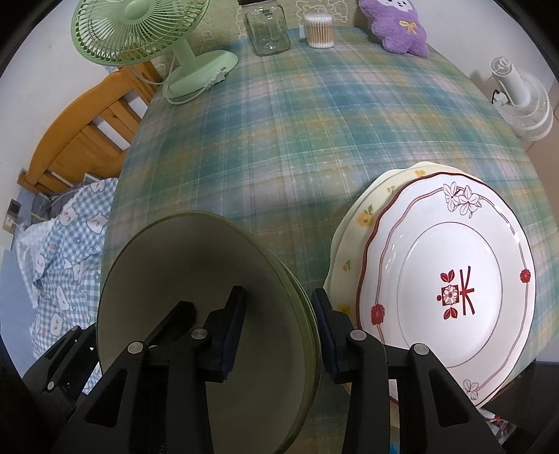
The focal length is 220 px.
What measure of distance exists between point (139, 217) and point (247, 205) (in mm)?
146

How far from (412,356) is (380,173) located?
0.17 metres

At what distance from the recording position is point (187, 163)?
23.8 cm

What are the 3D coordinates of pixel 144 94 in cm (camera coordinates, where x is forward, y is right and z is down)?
(39.7, -35.9, -38.7)

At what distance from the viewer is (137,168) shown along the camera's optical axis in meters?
0.26

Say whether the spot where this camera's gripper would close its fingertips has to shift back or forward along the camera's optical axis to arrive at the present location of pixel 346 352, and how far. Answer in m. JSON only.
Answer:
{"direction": "back", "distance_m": 0.060}

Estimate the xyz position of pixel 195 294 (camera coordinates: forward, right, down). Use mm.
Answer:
(129, -53, 36)

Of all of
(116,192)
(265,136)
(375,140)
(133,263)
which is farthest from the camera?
(116,192)

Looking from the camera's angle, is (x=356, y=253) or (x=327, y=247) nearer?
(x=356, y=253)

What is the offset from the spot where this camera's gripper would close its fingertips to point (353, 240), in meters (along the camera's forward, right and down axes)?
(0.001, 0.046, -0.036)

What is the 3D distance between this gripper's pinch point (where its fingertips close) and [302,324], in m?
0.06

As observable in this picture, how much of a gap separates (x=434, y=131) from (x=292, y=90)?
19.7 cm

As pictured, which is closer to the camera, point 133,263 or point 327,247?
point 133,263

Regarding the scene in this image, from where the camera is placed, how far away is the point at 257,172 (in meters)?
0.21

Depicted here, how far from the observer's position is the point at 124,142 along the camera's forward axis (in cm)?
55.7

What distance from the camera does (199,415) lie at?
0.04 metres

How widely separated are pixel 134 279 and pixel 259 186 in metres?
0.14

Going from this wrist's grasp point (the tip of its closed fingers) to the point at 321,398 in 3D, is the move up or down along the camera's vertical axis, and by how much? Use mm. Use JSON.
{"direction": "down", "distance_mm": 92}

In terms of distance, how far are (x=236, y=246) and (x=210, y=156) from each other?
0.580ft

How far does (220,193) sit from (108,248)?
0.18 metres

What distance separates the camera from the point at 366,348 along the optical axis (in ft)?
0.22

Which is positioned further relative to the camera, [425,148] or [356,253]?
[425,148]

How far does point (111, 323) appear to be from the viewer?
0.317 ft

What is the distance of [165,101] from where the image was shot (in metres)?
0.32

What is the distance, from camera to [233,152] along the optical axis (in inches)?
8.97

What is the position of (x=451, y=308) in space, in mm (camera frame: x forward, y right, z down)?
(115, 129, 52)

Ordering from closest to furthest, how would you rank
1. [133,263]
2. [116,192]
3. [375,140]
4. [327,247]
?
[133,263] → [327,247] → [375,140] → [116,192]
